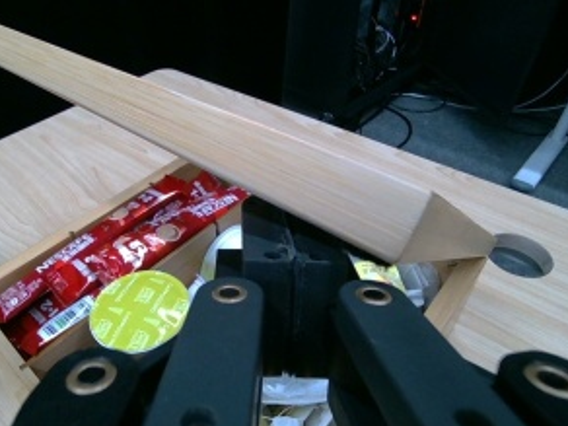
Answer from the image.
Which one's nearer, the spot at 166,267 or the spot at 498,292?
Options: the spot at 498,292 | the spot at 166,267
the spot at 166,267

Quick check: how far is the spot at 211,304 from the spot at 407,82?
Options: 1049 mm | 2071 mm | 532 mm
2071 mm

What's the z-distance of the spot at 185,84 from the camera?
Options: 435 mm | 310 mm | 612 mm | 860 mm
612 mm

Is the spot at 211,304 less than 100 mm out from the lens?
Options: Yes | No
Yes

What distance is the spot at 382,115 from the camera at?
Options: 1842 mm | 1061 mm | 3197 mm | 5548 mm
1842 mm

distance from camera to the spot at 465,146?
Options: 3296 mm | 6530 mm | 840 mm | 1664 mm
1664 mm

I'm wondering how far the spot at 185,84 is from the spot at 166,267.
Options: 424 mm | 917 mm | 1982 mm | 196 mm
424 mm

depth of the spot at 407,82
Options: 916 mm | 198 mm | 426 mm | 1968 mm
1968 mm

